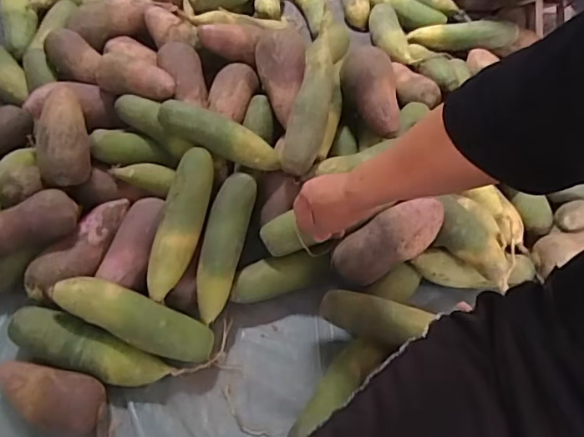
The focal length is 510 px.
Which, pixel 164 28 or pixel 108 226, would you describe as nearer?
pixel 108 226

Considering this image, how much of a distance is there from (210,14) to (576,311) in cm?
79.9

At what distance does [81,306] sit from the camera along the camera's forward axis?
0.60m

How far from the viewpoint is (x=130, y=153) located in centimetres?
75.6

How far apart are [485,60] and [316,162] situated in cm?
53.1

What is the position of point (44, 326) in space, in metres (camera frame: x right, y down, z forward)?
(-0.298, 0.131, 0.607)

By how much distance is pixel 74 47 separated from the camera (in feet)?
2.69

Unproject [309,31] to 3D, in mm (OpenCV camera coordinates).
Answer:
(39, -420, 1139)

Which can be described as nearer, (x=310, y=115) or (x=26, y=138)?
(x=310, y=115)

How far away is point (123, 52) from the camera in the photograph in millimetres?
826

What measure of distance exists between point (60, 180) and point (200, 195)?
193mm

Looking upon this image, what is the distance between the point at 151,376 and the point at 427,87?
0.70 metres

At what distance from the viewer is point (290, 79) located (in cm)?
75.2

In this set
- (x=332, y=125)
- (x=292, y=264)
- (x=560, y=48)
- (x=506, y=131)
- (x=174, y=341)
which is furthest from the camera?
(x=332, y=125)

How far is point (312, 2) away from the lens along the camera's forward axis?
1101mm

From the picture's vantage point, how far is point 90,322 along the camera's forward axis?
2.028 ft

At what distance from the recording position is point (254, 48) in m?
0.84

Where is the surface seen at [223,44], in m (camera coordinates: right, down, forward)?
(-0.110, -0.279, 0.812)

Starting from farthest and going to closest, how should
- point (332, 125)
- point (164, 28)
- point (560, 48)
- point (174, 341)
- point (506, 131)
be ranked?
point (164, 28) > point (332, 125) > point (174, 341) > point (506, 131) > point (560, 48)

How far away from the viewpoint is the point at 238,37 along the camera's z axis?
81.8 centimetres

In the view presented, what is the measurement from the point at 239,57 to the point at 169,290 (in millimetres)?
411

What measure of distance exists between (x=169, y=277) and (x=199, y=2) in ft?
1.81

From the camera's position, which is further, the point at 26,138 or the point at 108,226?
the point at 26,138
